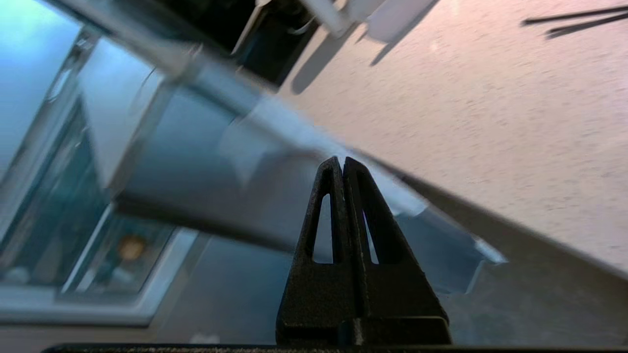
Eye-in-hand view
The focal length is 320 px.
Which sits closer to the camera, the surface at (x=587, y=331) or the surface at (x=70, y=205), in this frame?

the surface at (x=70, y=205)

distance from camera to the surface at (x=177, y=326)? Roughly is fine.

approx. 83 cm

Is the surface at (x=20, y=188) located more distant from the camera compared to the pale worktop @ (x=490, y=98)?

yes

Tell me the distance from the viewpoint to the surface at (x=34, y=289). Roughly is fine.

approx. 69 cm

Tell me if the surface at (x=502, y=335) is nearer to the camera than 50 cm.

no

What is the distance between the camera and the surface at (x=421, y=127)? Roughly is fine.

approx. 42 cm

